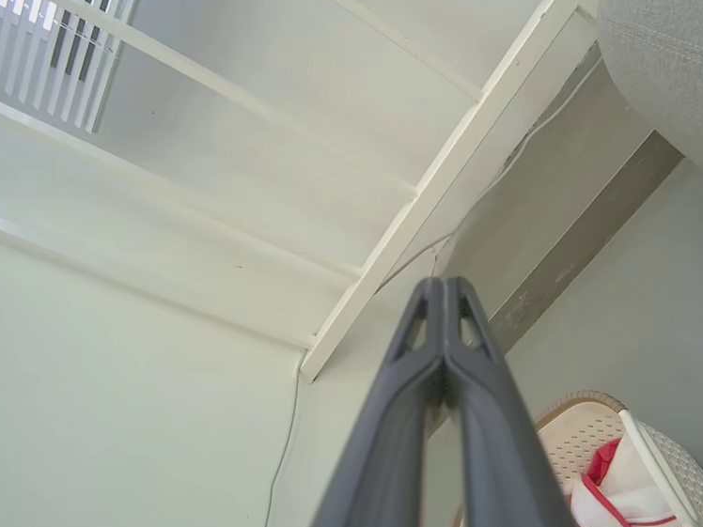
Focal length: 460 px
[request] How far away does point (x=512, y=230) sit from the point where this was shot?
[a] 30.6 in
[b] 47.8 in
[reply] a
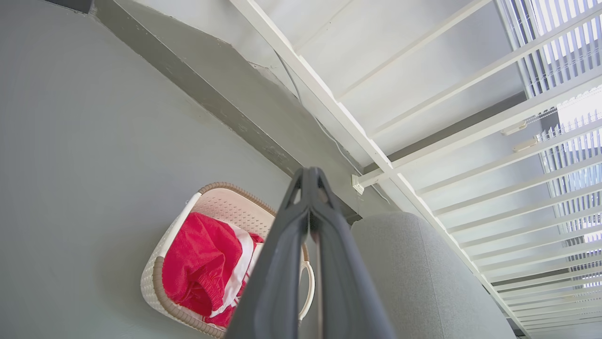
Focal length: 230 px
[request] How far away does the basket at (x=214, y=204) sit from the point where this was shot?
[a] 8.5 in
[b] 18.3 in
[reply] b
